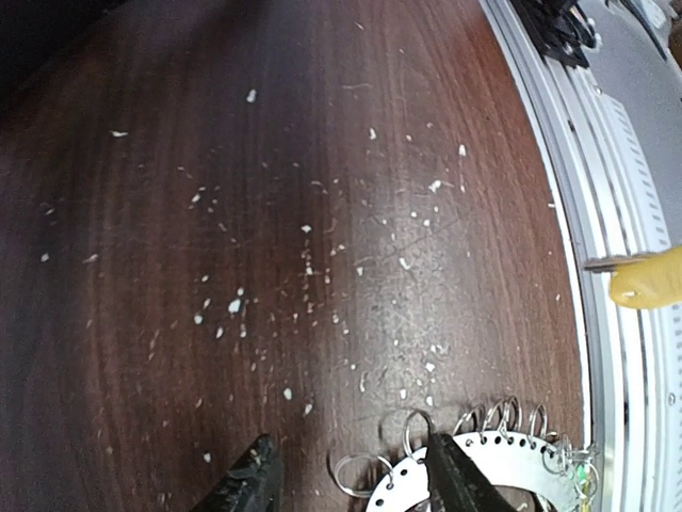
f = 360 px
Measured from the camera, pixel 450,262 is 16.6 centimeters away.
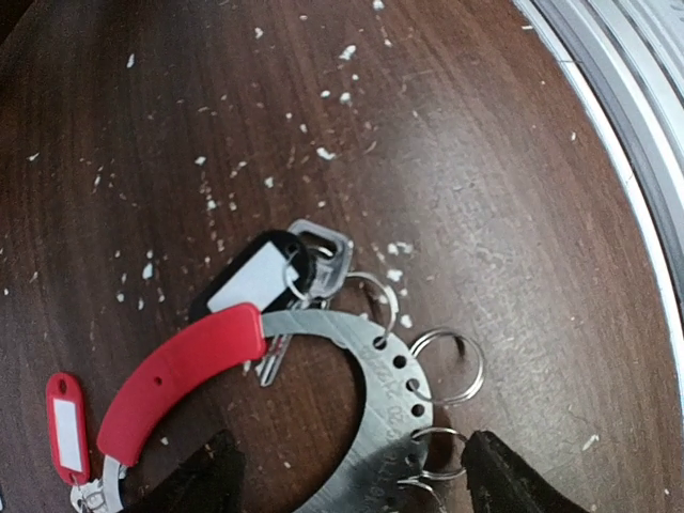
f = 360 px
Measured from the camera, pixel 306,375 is 10.9 centimeters away.
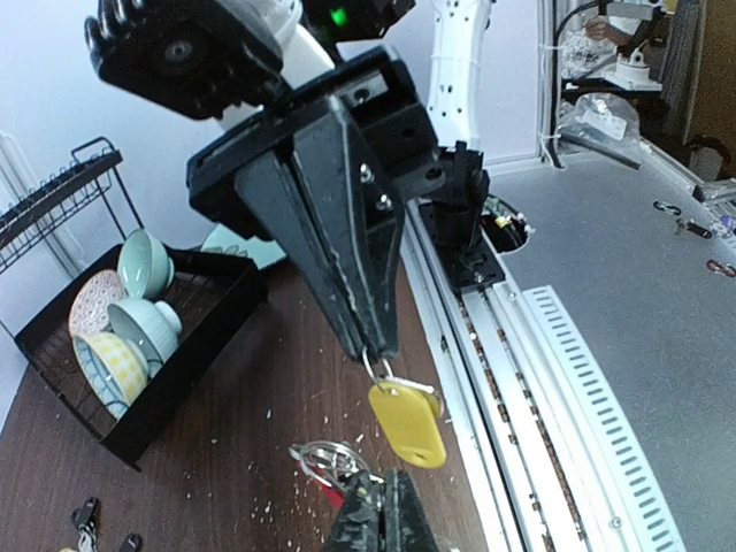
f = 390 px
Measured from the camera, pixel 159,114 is 53.1 centimeters away.
